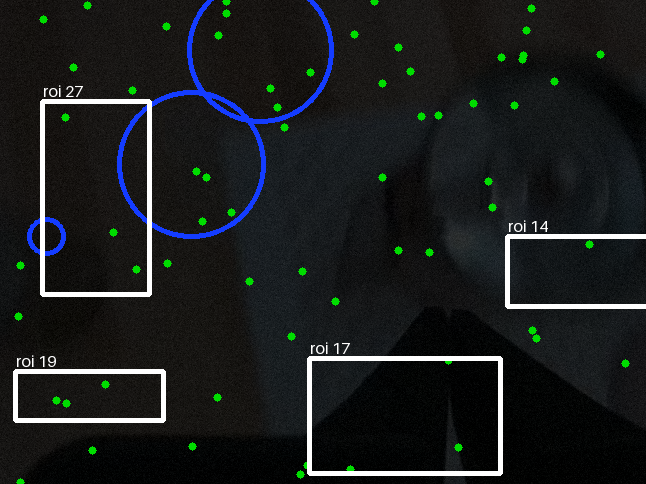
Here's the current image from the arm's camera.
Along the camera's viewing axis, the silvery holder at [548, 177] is 14.2 cm out.
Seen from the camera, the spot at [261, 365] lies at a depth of 21.5 cm.
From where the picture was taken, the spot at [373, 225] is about 22.4 cm away.
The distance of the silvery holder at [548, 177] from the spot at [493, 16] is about 30.6 cm.
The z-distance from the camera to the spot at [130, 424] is 34.7 cm.
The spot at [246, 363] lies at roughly 35.4 cm from the camera.
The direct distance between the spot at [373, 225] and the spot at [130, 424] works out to 22.2 cm.
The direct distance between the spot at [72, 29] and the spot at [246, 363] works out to 26.1 cm.
